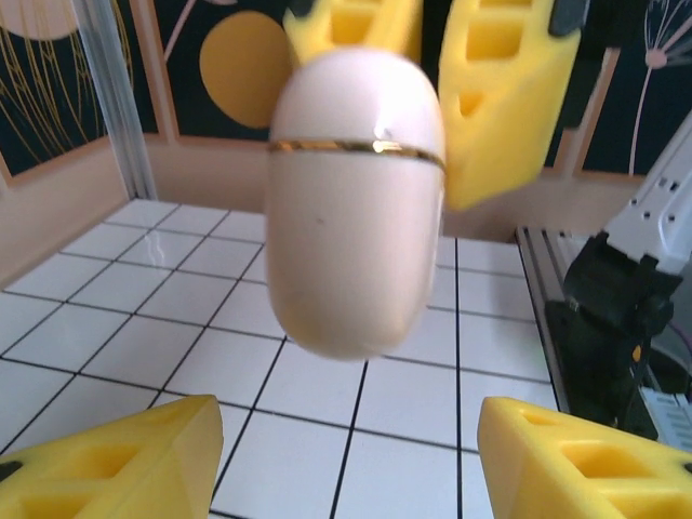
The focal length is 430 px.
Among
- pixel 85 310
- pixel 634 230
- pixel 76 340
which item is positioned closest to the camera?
pixel 634 230

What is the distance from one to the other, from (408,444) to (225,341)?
9.36 inches

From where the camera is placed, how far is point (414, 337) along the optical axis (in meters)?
0.51

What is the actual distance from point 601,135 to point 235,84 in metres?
0.59

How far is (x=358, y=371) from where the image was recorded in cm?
46.6

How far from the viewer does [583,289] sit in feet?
1.35

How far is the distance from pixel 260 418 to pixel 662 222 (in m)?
0.40

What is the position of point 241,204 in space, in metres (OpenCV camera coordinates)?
(-0.201, -0.112, 0.841)

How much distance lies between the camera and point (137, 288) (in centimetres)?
58.1

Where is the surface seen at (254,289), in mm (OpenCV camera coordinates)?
(-122, 37, 586)

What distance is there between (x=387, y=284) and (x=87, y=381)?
1.617 feet

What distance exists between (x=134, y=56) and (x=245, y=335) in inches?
21.71

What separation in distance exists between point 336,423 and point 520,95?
38.2 centimetres

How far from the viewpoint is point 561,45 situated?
8.1 cm

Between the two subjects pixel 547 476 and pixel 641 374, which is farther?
pixel 641 374

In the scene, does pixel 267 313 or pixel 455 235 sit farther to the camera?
pixel 455 235

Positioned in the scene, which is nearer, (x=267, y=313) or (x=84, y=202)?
(x=267, y=313)

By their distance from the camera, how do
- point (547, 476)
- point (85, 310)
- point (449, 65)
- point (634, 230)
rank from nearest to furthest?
point (547, 476)
point (449, 65)
point (634, 230)
point (85, 310)

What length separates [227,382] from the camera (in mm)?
450

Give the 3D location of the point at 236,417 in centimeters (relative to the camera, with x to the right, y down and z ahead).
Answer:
(-10.5, 15.2, 41.4)

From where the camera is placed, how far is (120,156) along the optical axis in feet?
2.66

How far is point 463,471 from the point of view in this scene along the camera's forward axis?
0.37 m

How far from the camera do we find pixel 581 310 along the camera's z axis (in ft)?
1.47
